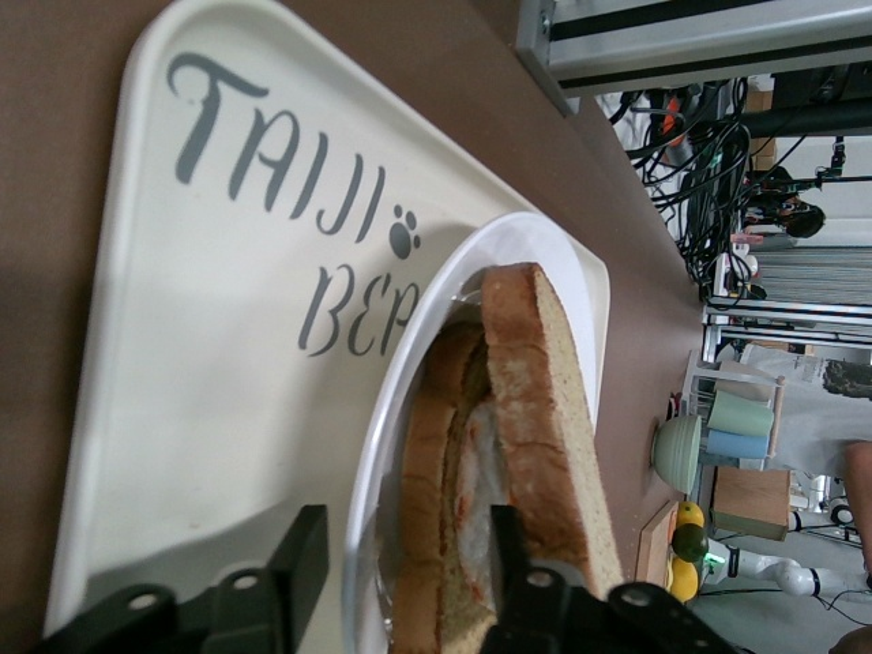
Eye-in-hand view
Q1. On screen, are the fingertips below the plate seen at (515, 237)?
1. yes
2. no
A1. 1

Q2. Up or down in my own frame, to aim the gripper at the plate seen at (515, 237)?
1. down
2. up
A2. 2

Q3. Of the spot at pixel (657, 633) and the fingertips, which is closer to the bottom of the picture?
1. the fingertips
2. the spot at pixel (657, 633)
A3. 2

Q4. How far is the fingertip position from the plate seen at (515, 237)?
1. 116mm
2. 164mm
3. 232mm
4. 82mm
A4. 1

